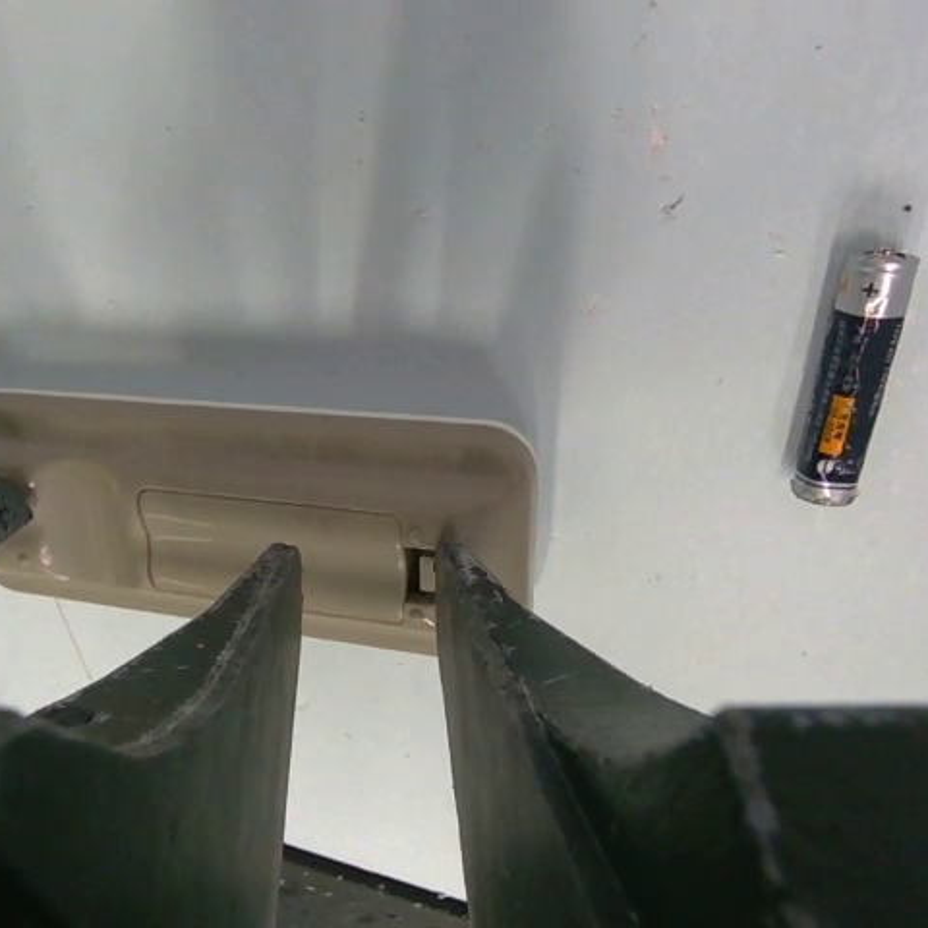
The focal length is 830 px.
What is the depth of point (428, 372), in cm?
16.4
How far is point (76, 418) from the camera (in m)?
0.172
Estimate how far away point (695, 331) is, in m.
0.146
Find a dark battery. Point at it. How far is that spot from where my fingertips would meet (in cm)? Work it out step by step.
Where the fingertips would meet: pixel (367, 563), depth: about 14.9 cm
Dark battery: pixel (878, 275), depth: about 12.7 cm
Ahead = object depth - fingertip depth = 12.7 - 14.9 = -2.2 cm
Right of the fingertips: about 7.9 cm
Down from the fingertips: about -4.7 cm
Total distance = sqrt(ahead^2 + right^2 + down^2) = sqrt((-2.2)^2 + 7.9^2 + (-4.7)^2) = 9.5 cm
